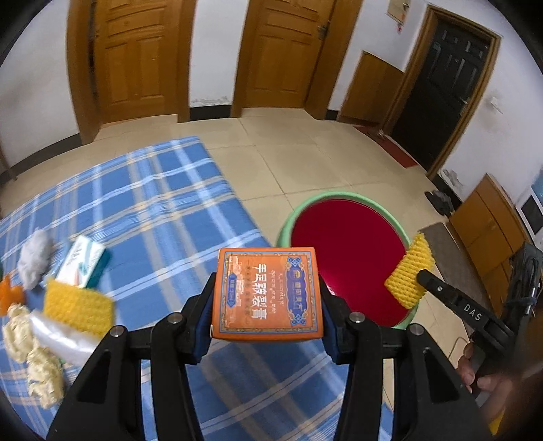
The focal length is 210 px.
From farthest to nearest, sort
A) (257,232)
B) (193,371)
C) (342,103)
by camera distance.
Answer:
(342,103), (257,232), (193,371)

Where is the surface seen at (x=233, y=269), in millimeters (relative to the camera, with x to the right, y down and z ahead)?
(-16, 20, 90)

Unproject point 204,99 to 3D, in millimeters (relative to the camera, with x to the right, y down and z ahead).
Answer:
(-514, -992, 1381)

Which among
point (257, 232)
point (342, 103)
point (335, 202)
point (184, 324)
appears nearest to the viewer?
point (184, 324)

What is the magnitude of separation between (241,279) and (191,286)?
0.401 feet

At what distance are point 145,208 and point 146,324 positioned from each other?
14.5cm

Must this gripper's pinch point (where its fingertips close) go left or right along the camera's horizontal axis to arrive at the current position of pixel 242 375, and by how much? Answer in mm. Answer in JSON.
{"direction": "left", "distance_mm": 23}

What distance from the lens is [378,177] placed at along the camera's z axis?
1.45 m

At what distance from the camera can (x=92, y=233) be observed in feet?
0.63

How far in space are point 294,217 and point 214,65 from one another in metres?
1.53

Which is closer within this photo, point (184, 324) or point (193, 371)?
point (184, 324)

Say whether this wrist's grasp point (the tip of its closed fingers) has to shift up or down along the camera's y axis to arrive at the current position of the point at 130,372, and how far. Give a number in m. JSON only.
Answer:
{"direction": "down", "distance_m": 0.018}

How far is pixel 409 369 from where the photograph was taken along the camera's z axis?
4.5 cm

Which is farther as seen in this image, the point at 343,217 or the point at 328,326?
the point at 343,217

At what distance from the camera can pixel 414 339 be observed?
0.180 feet

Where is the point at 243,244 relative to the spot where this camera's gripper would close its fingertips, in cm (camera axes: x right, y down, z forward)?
(-2.7, -1.3, 9.6)

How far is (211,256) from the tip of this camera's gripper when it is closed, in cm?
9.9

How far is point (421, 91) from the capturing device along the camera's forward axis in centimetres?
157.1

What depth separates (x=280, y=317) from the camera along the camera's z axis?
3.15 inches

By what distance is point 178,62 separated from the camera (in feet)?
3.47

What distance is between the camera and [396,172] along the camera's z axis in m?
1.60

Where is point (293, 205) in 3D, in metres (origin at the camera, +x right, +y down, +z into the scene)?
(0.128, -0.101, 1.080)

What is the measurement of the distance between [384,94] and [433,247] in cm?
182.2

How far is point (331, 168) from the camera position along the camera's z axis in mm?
1378

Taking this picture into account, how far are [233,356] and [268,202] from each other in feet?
3.07

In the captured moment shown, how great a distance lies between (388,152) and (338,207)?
6.573 feet

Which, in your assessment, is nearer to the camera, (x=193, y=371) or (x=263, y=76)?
(x=193, y=371)
